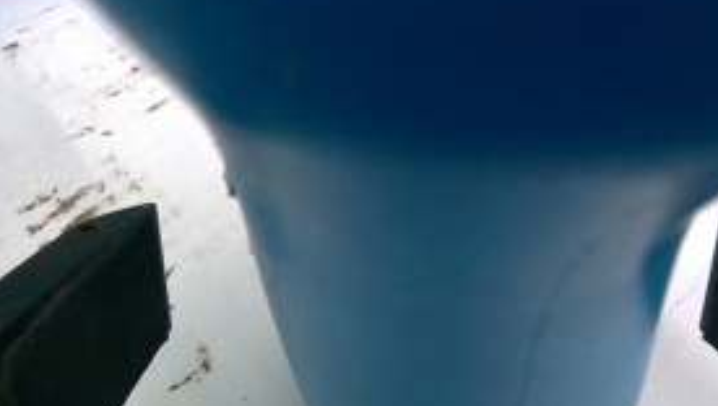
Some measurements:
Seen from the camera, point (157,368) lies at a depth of 0.167 meters.
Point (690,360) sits 0.150 meters from the camera.
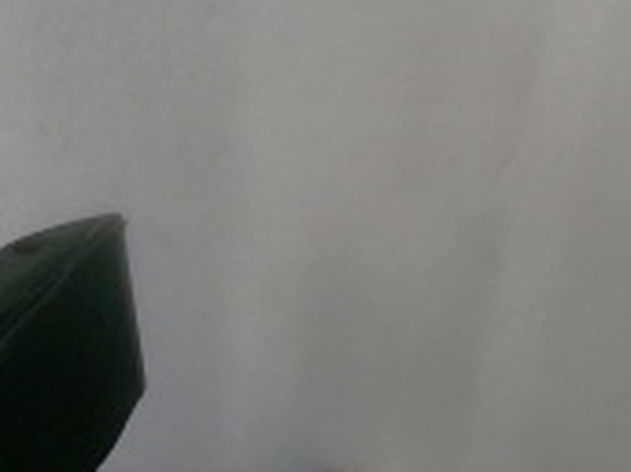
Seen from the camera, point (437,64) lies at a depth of 0.176 meters.
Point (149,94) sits 0.182 meters from the camera.
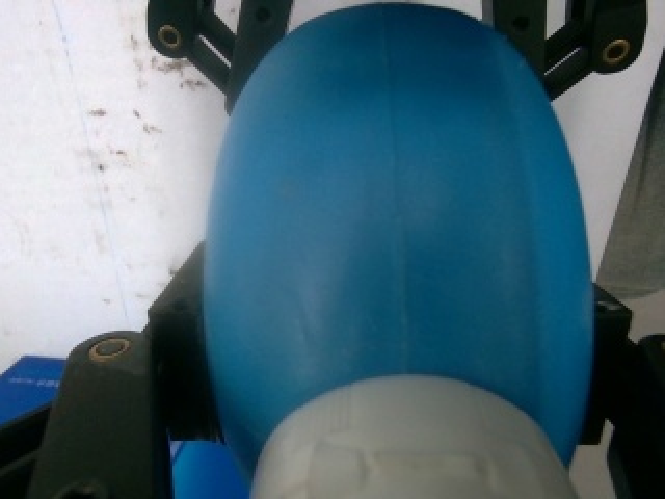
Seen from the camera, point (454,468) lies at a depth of 0.049 meters.
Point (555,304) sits 0.066 meters from the camera.
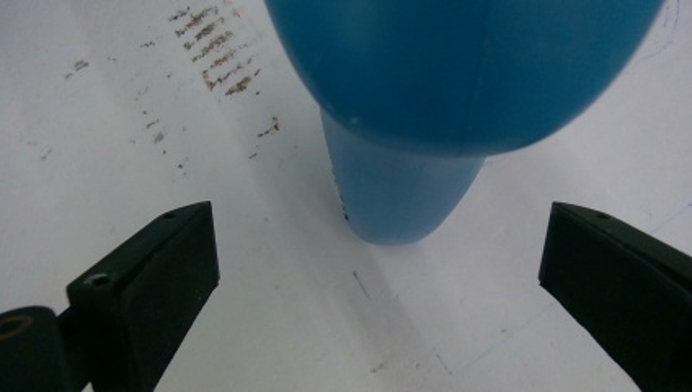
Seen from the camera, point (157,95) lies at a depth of 0.209 meters.
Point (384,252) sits 0.181 meters from the camera.
